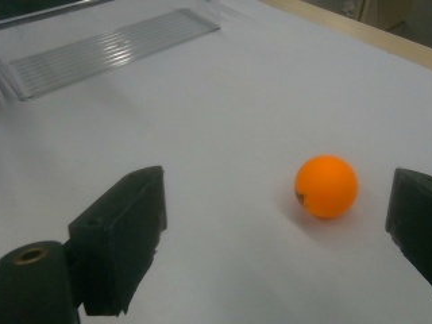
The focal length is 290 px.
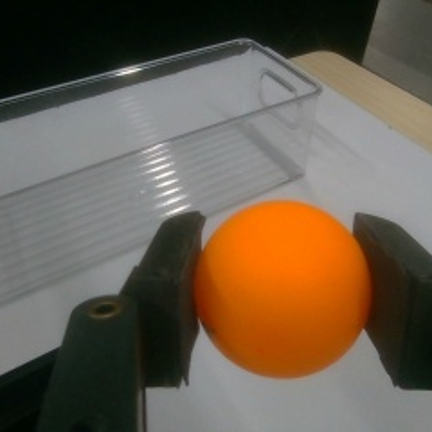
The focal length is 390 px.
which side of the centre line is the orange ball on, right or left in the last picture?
Right.
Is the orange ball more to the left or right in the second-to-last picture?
Right.
